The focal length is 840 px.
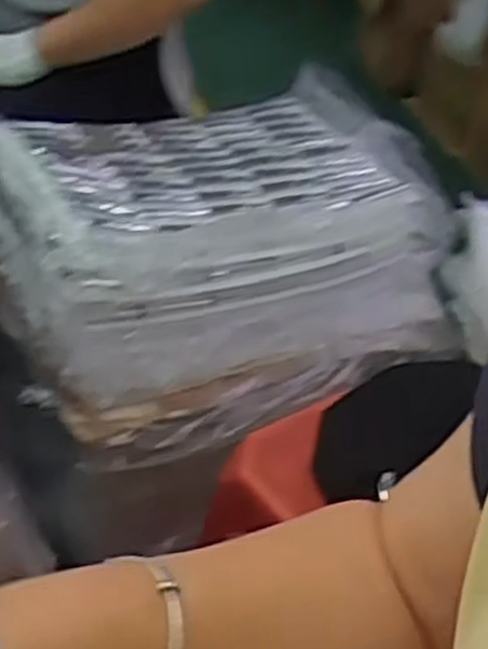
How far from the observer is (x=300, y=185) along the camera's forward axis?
1.013 m

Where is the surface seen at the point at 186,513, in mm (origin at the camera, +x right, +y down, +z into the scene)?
(-71, 232, 1016)

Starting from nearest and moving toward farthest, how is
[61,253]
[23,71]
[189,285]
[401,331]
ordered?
[61,253], [189,285], [401,331], [23,71]

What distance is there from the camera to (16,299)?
0.884m

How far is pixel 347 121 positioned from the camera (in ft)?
3.630

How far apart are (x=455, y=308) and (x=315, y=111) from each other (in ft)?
1.120

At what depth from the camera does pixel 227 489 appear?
2.739ft

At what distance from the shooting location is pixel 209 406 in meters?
0.883

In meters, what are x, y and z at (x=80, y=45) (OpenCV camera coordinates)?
(-0.223, -0.379, 1.162)

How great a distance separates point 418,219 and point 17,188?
46.6cm

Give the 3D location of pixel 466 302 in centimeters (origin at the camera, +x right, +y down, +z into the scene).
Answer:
(27.4, -2.6, 105.4)

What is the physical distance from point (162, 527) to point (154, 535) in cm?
1.5

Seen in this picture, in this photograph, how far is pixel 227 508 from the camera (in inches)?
33.06

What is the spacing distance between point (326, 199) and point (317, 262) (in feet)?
0.287

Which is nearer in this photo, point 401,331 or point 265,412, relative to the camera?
point 265,412

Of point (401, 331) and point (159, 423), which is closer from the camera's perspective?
point (159, 423)

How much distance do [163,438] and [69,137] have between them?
1.298 feet

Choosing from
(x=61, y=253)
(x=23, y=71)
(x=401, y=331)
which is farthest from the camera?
(x=23, y=71)

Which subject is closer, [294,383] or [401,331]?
[294,383]

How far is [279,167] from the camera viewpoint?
1.039m

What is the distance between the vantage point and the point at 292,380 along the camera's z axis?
92.3 cm

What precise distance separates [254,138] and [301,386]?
1.181 ft

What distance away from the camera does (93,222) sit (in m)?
0.846
